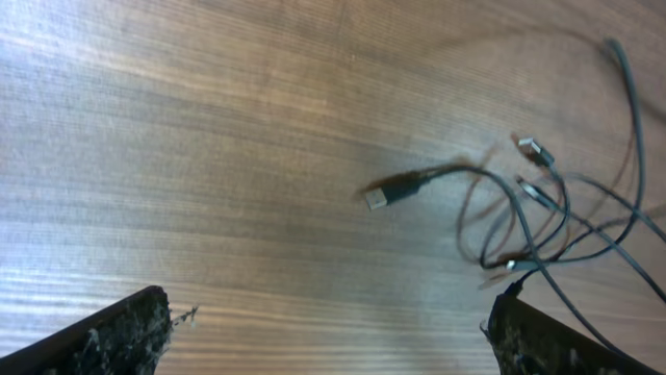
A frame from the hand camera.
What's the depth of the surface at column 505, row 335 in this frame, in centimeters? ~8.8 cm
Do you think the surface at column 539, row 298 or the surface at column 174, row 209 is closer to the camera? The surface at column 174, row 209
depth check: the surface at column 625, row 143 beyond the surface at column 162, row 56? Yes
